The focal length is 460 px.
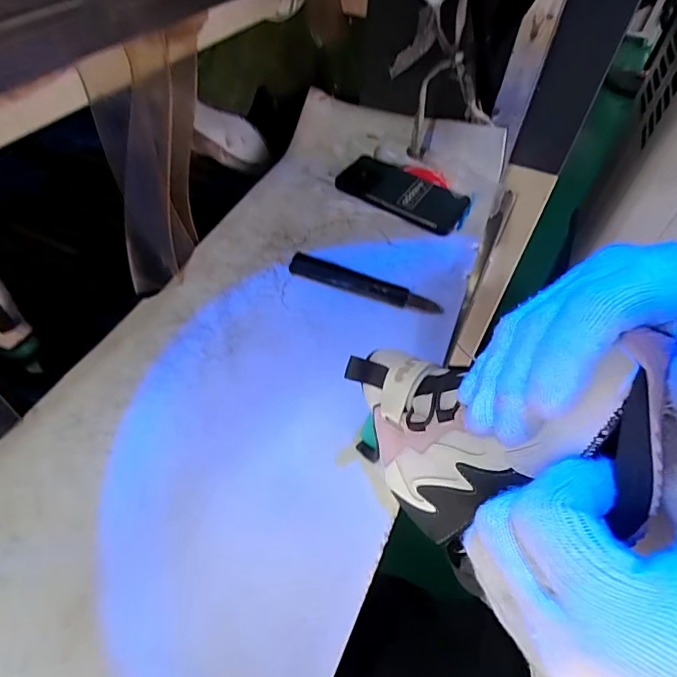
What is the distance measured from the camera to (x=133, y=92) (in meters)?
0.365

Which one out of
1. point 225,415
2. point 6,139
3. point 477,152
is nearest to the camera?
point 6,139

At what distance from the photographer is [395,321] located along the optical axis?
0.476 metres

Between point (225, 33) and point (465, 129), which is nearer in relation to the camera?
point (225, 33)

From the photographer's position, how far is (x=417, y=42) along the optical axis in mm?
540

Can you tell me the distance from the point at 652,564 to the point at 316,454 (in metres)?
0.251

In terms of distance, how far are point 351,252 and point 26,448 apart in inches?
14.25

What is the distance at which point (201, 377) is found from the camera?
41.7cm

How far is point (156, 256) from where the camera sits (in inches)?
18.16

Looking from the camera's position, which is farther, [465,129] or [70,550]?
[465,129]

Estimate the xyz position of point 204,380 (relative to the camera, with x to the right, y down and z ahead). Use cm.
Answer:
(-12.0, 3.7, 41.6)

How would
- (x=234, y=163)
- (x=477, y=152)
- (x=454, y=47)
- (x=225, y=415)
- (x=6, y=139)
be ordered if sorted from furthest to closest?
(x=234, y=163) → (x=477, y=152) → (x=454, y=47) → (x=225, y=415) → (x=6, y=139)

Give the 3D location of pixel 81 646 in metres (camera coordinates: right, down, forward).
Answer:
(-0.154, 0.184, 0.282)

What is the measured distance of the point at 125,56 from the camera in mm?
342

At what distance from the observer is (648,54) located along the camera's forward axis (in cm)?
75.7

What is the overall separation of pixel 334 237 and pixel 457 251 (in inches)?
5.94

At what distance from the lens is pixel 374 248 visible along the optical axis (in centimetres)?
54.9

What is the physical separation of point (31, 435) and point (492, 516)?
0.351m

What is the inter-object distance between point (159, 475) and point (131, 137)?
0.279m

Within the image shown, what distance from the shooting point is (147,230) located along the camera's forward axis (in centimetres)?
44.2

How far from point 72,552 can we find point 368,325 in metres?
0.306

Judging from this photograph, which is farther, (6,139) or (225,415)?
(225,415)

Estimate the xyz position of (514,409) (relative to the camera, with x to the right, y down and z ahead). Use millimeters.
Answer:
(77, 31, 201)
